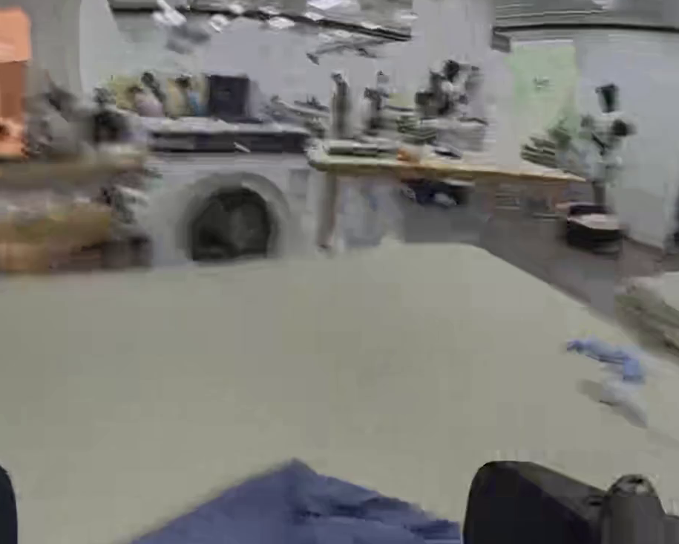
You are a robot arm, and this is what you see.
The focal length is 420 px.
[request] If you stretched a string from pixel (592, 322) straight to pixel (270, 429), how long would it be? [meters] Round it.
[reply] 0.80
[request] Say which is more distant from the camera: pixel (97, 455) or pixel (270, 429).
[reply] pixel (270, 429)
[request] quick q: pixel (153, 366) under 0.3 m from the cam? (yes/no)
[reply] No.
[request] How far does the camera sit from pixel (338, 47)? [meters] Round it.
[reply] 8.03
